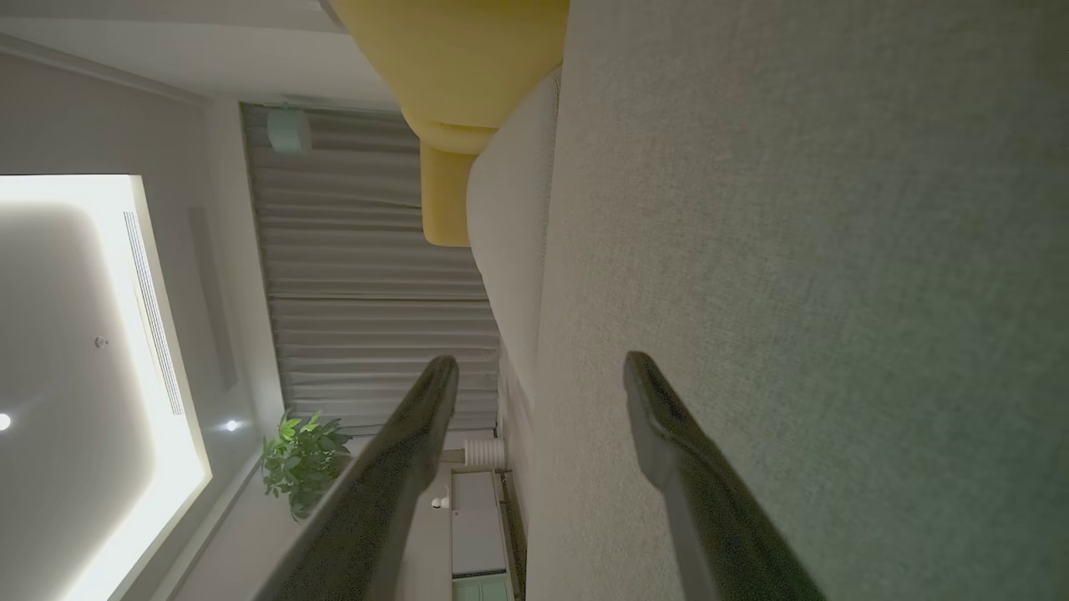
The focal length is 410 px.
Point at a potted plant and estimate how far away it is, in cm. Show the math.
Position in the image: (306, 456)
Edges: (273, 494), (329, 420)
Apparent size = sqrt((329 - 273)**2 + (494 - 420)**2) = 93 px
Real size ~ 73.1 cm
Depth = focal length * real size / apparent size = 410 * 73.1 / 93 = 322.3 cm
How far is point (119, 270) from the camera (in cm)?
244.9
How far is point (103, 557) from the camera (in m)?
2.178
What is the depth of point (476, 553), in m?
2.539
